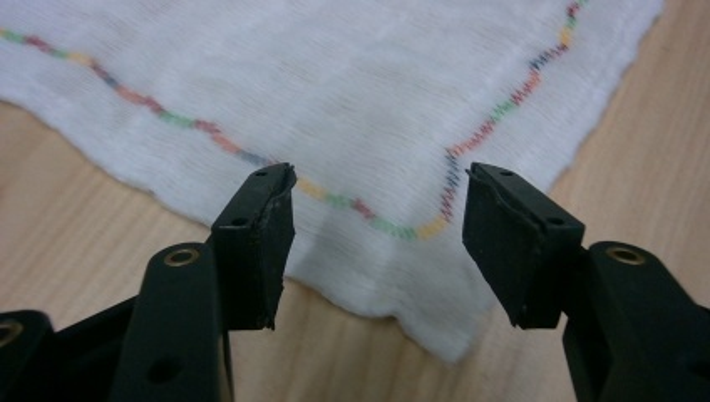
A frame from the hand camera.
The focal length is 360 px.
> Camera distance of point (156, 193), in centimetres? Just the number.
13.1
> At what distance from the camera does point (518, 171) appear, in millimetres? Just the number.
136
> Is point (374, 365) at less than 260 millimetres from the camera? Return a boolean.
True
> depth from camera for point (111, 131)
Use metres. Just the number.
0.141
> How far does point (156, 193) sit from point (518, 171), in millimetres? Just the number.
134
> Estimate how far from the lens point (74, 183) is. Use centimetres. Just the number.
13.2
